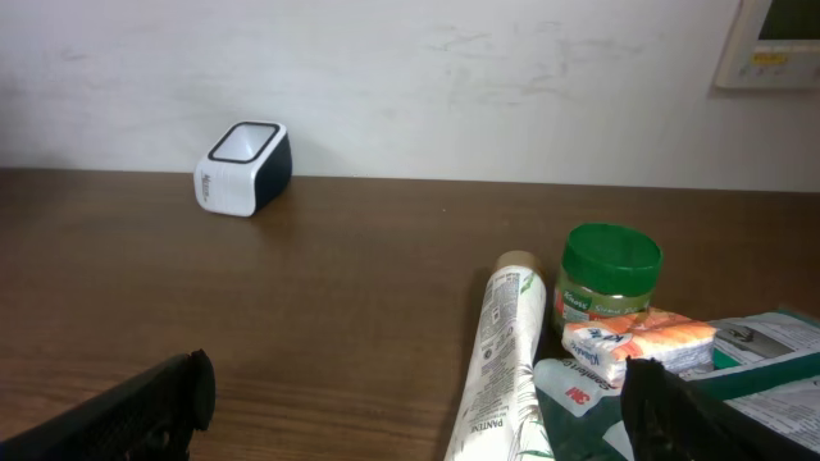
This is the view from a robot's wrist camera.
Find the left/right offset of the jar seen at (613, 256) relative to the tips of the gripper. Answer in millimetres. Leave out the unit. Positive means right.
+144
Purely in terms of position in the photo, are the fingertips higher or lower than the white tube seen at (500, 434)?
higher
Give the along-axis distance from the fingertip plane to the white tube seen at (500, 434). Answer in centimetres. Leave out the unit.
7.7
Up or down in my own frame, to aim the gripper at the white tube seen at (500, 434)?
down
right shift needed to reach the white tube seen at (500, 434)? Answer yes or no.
yes
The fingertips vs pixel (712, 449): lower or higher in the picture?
higher
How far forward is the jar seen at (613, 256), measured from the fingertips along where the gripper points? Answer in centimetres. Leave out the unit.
18.6
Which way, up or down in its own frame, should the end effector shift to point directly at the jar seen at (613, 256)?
down
